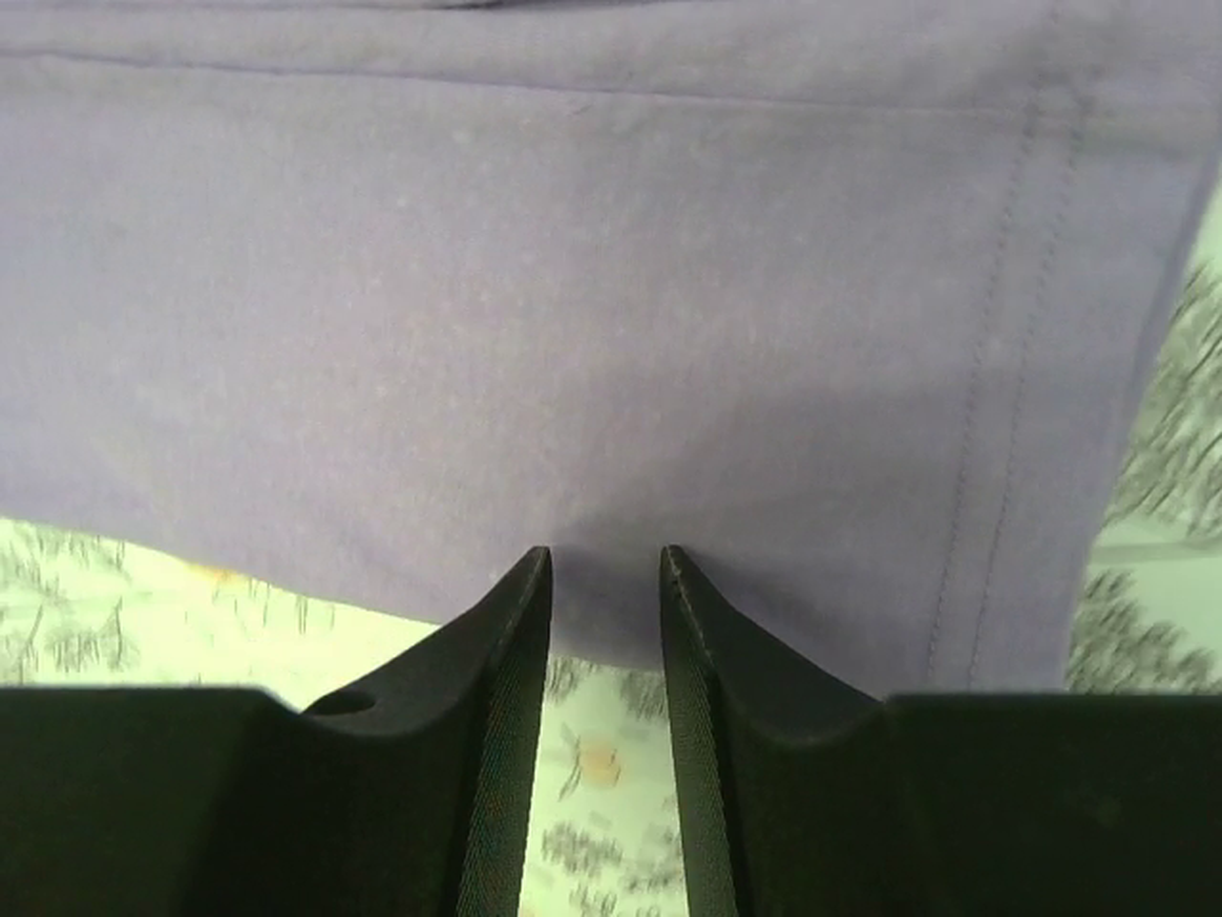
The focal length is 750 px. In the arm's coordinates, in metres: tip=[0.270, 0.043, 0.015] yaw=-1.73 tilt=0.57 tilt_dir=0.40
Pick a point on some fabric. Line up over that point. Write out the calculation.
Fabric: at (388, 297)
Where the gripper would land: (617, 546)
Offset right in the picture ≈ -0.050 m
Offset up in the picture ≈ 0.049 m
Picture right, in the arm's axes = (cos(yaw), sin(yaw)) = (cos(-1.73), sin(-1.73)) = (-0.159, -0.987)
Picture up, in the arm's axes = (-sin(yaw), cos(yaw)) = (0.987, -0.159)
Move = offset right * picture right + offset up * picture up = -0.050 * (-0.159, -0.987) + 0.049 * (0.987, -0.159) = (0.056, 0.042) m
Target = tip + move = (0.270, 0.043) + (0.056, 0.042) = (0.326, 0.085) m
Distance to move = sqrt(0.056^2 + 0.042^2) = 0.070 m
Lined up to begin with (within 0.02 m)? 0.070 >= 0.02, so no
